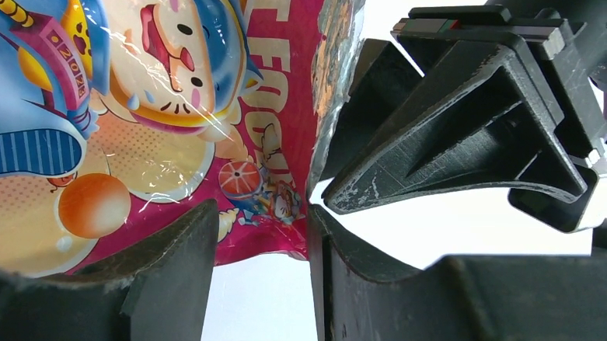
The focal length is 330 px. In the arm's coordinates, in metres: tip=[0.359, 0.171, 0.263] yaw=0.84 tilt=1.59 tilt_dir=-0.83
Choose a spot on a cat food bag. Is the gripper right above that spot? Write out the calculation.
Cat food bag: pixel (132, 110)
Going straight down, the gripper lands at: (139, 199)
Offset right in the image ≈ 0.025 m (measured in the arm's xy plane; from this camera angle, the point appears left of the landing spot)
Offset up in the image ≈ -0.028 m (measured in the arm's xy plane; from this camera angle, the point appears above the landing spot)
Image right, in the arm's axes = (cos(yaw), sin(yaw)) = (cos(0.84), sin(0.84)) = (0.667, 0.745)
Image up, in the arm's axes = (-sin(yaw), cos(yaw)) = (-0.745, 0.667)
Move = offset right × image right + offset up × image up = 0.025 × (0.667, 0.745) + (-0.028) × (-0.745, 0.667) = (0.038, 0.000) m
New position = tip + move = (0.359, 0.171) + (0.038, 0.000) = (0.397, 0.171) m
Length of the move = √(0.038² + 0.000²) = 0.038 m
Lined up (within 0.02 m)? 0.038 ≥ 0.02, so no
